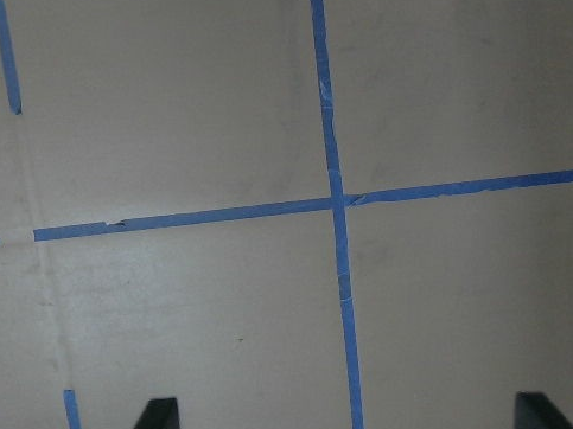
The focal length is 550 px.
- How much distance separates the camera from the surface at (491, 245)? Give it in centimetres.
- about 46.1 cm
- what depth is the surface at (26, 242) at
Give it in centimetres.
- about 46.2 cm
- distance from the surface at (495, 44) to the surface at (491, 245)? Give it in centimetres.
- about 16.4 cm
- Please give distance of the surface at (210, 56) from the surface at (129, 247). Give it in centimetres.
- about 16.9 cm
